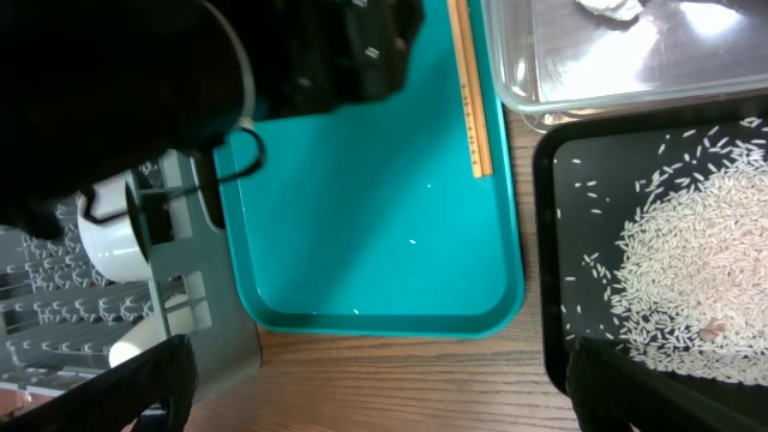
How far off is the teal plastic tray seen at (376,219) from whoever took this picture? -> about 35.6 cm
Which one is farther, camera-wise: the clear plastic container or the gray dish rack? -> the gray dish rack
